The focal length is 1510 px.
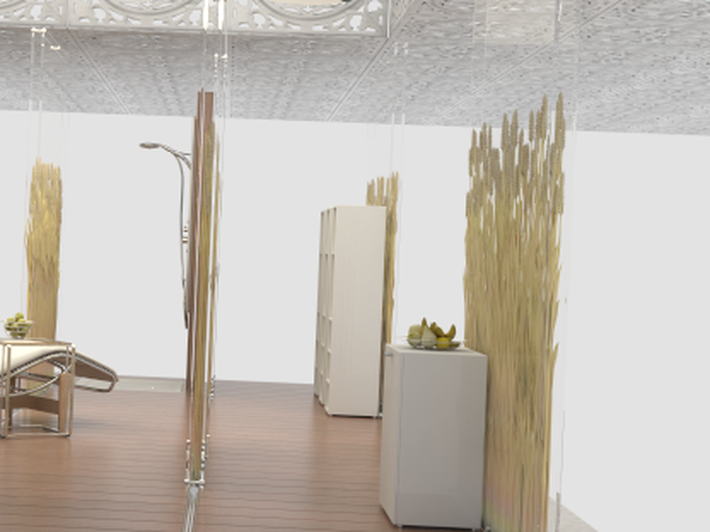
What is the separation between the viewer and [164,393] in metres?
11.7

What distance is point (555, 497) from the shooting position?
17.6ft

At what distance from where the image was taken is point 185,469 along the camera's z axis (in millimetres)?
7640

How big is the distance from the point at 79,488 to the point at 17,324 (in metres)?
2.04

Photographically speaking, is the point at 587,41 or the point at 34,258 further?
the point at 587,41

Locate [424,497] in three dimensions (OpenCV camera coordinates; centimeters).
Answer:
(28, 95, 634)

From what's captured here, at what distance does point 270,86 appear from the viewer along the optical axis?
15128 mm

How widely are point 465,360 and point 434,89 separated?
8.97 meters

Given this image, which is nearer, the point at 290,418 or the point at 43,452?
the point at 43,452

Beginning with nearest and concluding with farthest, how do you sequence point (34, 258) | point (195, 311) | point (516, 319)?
point (516, 319) < point (195, 311) < point (34, 258)

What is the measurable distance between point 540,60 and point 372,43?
651 cm

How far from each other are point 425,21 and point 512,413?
5.45m

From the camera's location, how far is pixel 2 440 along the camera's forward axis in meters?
8.34

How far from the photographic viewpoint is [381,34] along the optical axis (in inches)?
462

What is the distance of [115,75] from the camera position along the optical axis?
1458 centimetres

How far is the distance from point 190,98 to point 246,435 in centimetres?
794

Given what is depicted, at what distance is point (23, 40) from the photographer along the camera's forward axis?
40.0 feet

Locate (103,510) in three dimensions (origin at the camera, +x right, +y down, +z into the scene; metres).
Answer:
(-1.06, 1.03, 6.31)

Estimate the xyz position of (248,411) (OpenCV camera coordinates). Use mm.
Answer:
(-748, 1024, 10620)

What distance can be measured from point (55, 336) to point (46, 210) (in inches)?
51.5

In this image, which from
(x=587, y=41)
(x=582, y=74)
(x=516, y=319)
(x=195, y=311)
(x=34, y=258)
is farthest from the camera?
(x=582, y=74)

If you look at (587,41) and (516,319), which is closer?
(516,319)

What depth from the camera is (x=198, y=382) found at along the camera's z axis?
7.09 m
